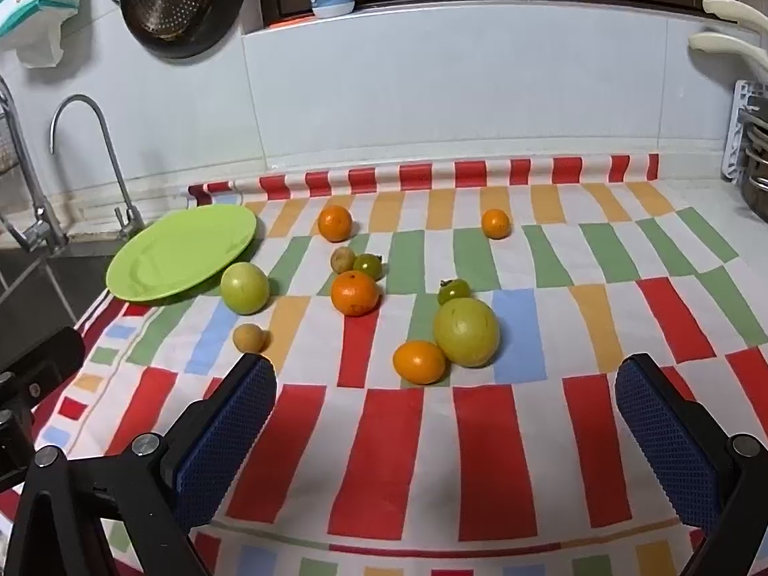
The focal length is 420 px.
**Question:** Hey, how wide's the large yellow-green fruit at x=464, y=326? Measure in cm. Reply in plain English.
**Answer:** The width of the large yellow-green fruit at x=464, y=326 is 4.7 centimetres.

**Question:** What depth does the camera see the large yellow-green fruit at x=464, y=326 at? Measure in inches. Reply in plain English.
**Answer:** The large yellow-green fruit at x=464, y=326 has a depth from the camera of 11.3 inches.

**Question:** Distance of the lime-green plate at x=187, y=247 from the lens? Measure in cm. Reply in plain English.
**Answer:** From where the picture was taken, the lime-green plate at x=187, y=247 is about 47.5 centimetres away.

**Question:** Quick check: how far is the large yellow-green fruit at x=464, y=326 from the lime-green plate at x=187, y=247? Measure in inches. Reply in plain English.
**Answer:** The vector from the large yellow-green fruit at x=464, y=326 to the lime-green plate at x=187, y=247 has a length of 16.0 inches.

